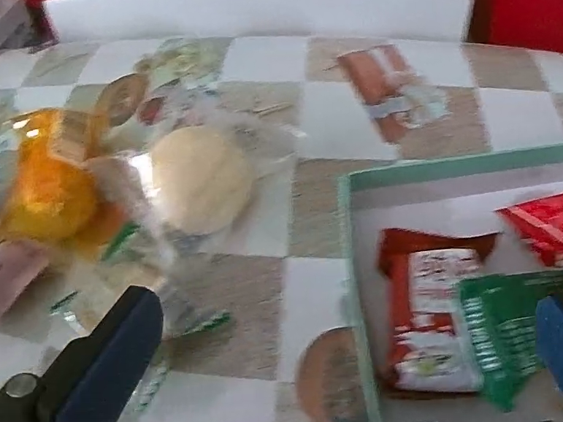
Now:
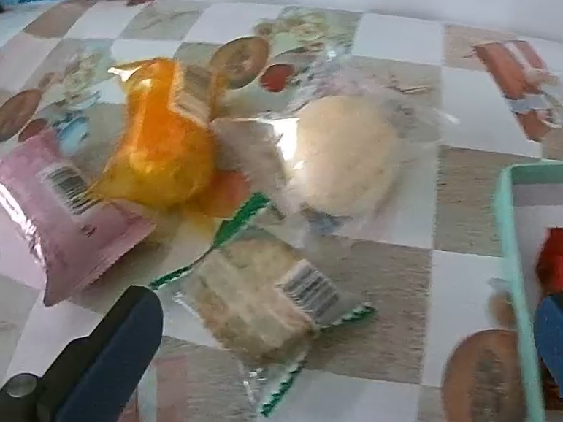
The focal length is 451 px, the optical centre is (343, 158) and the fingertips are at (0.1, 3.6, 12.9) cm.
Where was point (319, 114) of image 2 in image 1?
[168, 147]
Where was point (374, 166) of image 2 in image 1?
[225, 187]
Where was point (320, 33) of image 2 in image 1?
[193, 63]
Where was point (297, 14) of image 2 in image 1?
[175, 46]
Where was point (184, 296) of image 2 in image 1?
[73, 316]
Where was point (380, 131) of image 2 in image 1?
[223, 155]
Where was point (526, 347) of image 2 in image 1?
[361, 342]
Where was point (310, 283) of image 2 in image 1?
[168, 298]
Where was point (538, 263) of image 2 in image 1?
[379, 262]
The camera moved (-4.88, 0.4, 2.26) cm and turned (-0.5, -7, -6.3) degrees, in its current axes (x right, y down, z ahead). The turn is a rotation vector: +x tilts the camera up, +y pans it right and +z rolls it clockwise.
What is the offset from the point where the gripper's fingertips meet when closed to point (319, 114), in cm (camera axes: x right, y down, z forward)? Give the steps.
In image 1: (168, 147)
Lens distortion: too large to triangulate
Depth by eye ≈ 20.2 cm
Right of the camera = (x - centre x) × depth / focal length = (319 - 343) × 20.2 / 451 = -1.1 cm
Down from the camera = (y - centre y) × depth / focal length = (114 - 158) × 20.2 / 451 = -2.0 cm
From the fingertips = (right, down, depth) - fingertips = (-1.1, -2.0, 20.2) - (0.1, 3.6, 12.9) = (-1.2, -5.6, 7.3) cm
Would the fingertips close on that exact spot? no
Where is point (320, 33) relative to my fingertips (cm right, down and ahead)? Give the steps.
In image 1: (193, 63)
Lens distortion: too large to triangulate
Depth by eye ≈ 31.1 cm
Right of the camera ≈ -1.7 cm
Down from the camera ≈ -8.9 cm
From the fingertips = (right, down, depth) - fingertips = (-1.7, -8.9, 31.1) - (0.1, 3.6, 12.9) = (-1.8, -12.5, 18.2) cm
Would the fingertips close on that exact spot? no
